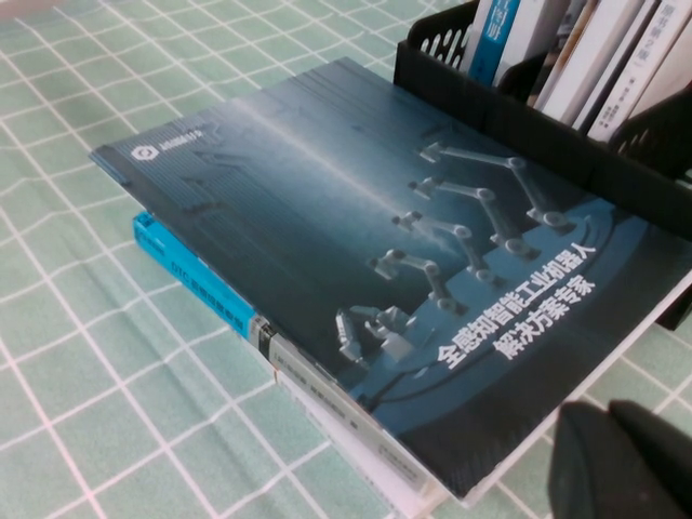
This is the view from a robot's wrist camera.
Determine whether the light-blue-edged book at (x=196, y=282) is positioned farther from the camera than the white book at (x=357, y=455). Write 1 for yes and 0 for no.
1
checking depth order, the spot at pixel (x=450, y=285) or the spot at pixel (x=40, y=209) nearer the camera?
spot at pixel (x=450, y=285)
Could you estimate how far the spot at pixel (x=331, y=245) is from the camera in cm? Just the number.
40
